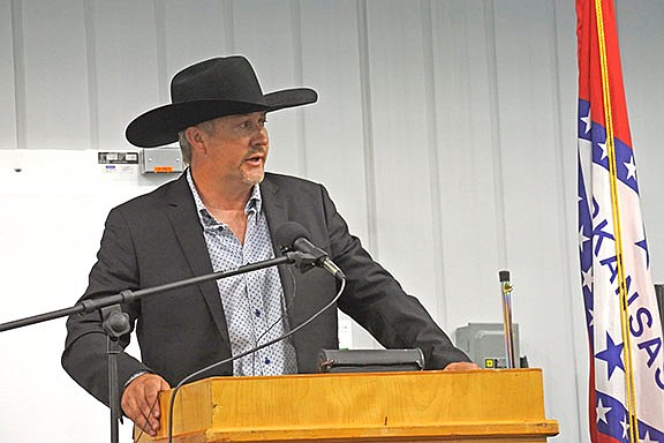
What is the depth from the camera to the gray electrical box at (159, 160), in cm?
911.3
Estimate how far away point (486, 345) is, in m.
9.429
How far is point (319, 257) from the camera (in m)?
4.637
